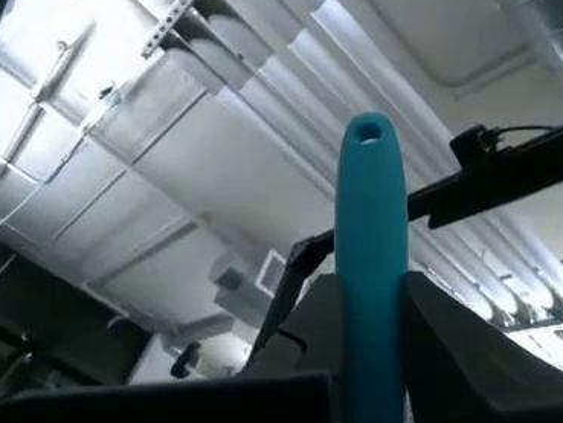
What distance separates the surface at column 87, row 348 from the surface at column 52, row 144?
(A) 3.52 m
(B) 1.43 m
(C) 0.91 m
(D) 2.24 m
(D) 2.24 m
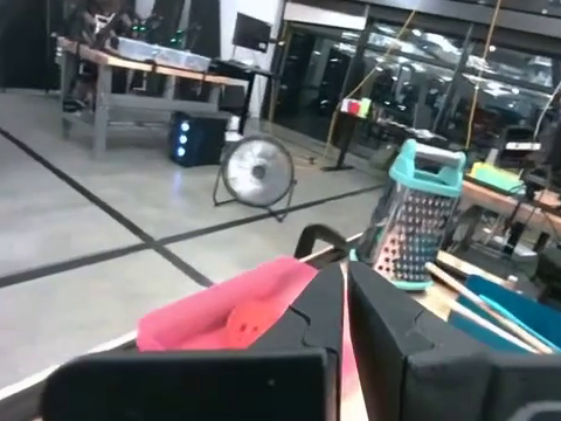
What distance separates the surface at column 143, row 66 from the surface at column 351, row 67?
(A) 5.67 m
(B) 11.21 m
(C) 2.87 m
(C) 2.87 m
